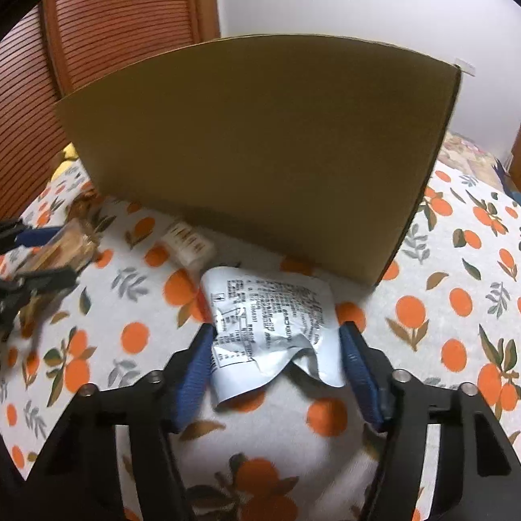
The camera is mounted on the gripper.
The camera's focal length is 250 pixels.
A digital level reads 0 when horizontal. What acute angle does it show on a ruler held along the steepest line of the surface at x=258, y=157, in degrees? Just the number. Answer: 87
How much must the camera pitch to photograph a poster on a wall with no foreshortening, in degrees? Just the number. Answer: 53
